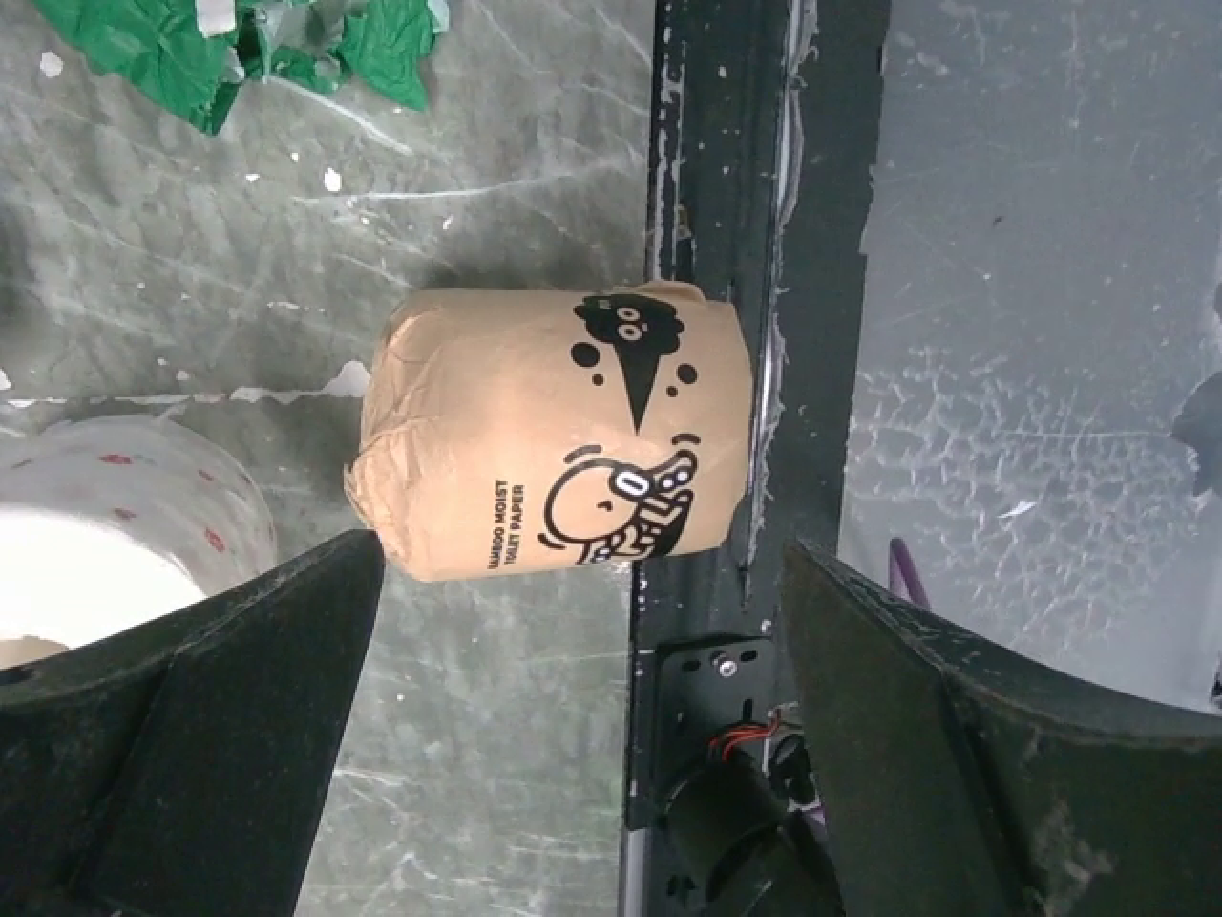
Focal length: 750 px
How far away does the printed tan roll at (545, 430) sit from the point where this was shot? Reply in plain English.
The printed tan roll at (545, 430) sits about 23.9 cm away.
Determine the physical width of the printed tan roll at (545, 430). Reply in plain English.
About 13.1 cm, judging by the image.
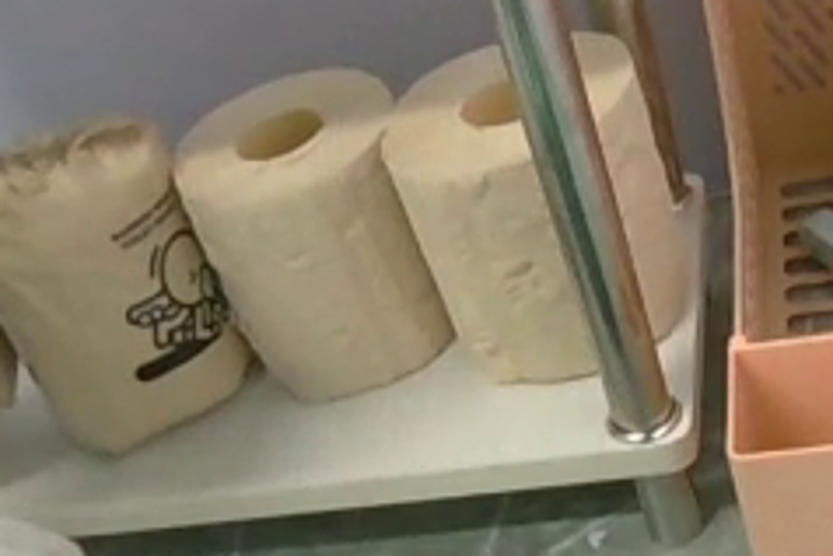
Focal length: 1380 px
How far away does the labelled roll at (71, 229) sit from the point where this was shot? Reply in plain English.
The labelled roll at (71, 229) sits about 56.9 cm away.
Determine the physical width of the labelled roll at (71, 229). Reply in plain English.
About 9.1 cm, judging by the image.
